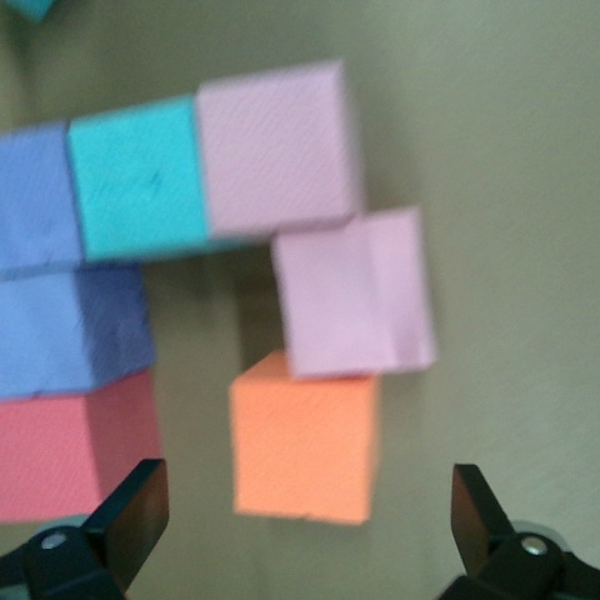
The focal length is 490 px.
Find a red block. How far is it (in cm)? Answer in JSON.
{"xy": [64, 456], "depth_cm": 22.6}
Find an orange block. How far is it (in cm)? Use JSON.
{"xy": [306, 431], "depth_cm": 19.7}
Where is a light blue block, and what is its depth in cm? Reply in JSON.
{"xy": [138, 175], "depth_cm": 20.5}
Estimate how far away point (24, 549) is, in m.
0.102
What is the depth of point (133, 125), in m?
0.203
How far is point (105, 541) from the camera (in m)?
0.113
